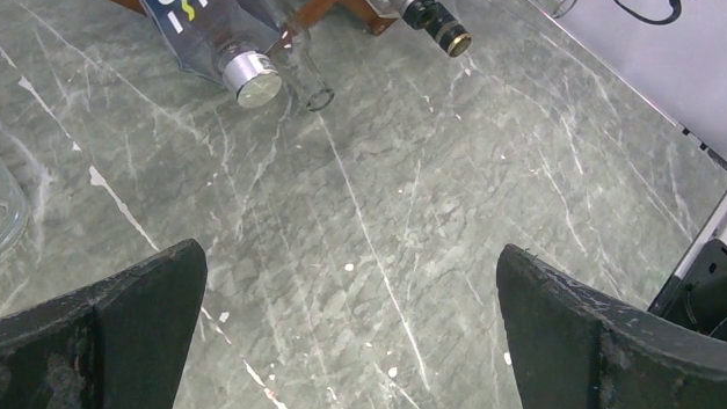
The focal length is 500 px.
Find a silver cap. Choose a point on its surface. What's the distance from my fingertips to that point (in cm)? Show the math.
Where the fingertips would meet: pixel (349, 249), depth: about 14.9 cm
Silver cap: pixel (249, 77), depth: about 32.3 cm
Ahead = object depth - fingertip depth = 32.3 - 14.9 = 17.4 cm
Right of the fingertips: about -7.1 cm
Down from the fingertips: about -9.1 cm
Distance = sqrt(ahead^2 + right^2 + down^2) = sqrt(17.4^2 + (-7.1)^2 + (-9.1)^2) = 20.9 cm
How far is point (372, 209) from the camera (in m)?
0.476
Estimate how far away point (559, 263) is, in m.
0.500
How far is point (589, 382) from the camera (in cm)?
8.8
